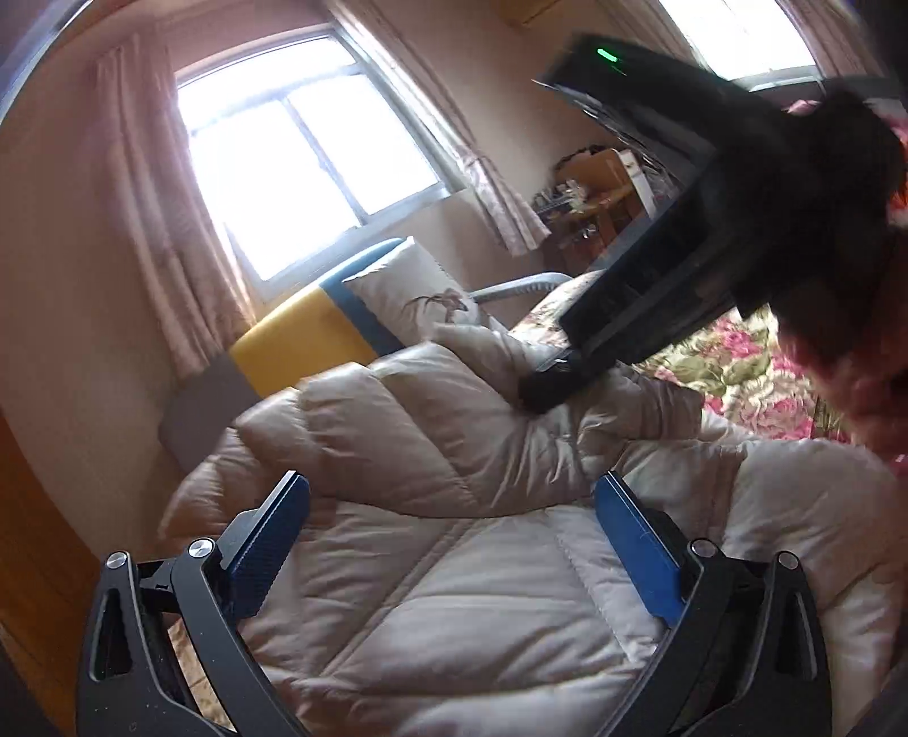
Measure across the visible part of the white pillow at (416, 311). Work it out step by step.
Actual size ≈ 27.1 cm
Edges: (394, 335), (451, 277)
Apparent size = √((451 - 394)² + (335 - 277)²) = 81 px
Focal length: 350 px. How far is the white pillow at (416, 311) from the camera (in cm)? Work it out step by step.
Distance from the camera = focal length · actual size / apparent size = 350 · 27.1 / 81 = 117.1 cm
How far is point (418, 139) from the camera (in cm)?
151.0
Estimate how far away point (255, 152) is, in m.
1.15
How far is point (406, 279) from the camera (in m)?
1.07
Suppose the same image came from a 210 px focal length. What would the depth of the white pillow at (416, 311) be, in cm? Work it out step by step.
Distance from the camera = focal length · actual size / apparent size = 210 · 27.1 / 81 = 70.3 cm
